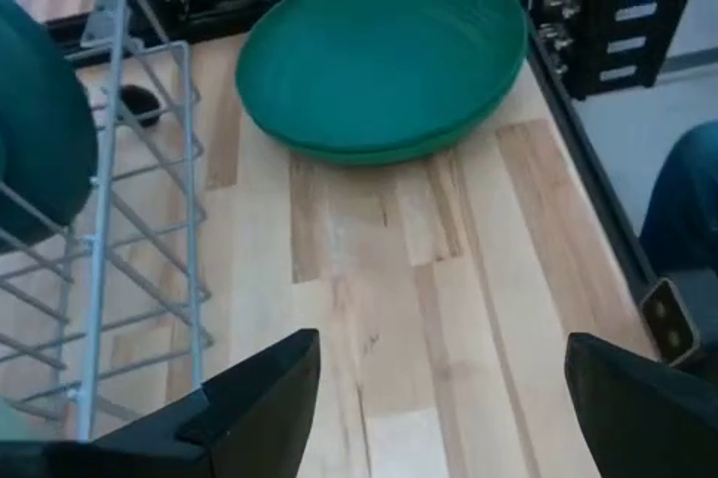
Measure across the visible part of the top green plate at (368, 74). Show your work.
True size ~ 23.1 cm
Edges: (236, 76), (514, 76)
Apparent size = 514 - 236 = 278 px
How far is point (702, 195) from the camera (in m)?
0.572
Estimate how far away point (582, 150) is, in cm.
38.6
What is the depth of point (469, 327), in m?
0.319
